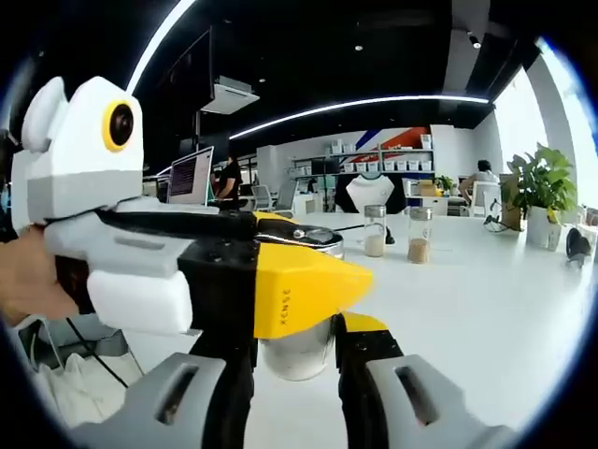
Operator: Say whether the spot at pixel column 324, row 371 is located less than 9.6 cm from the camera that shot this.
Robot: no
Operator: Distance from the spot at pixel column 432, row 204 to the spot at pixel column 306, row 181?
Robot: I'd say 395 cm.
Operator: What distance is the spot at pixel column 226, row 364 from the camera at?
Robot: Estimated at 6 cm.
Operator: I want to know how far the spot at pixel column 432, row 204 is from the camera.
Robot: It's 222 cm away.
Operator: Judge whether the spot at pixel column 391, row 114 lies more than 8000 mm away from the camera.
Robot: no
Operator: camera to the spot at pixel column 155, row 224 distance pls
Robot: It's about 8 cm away.
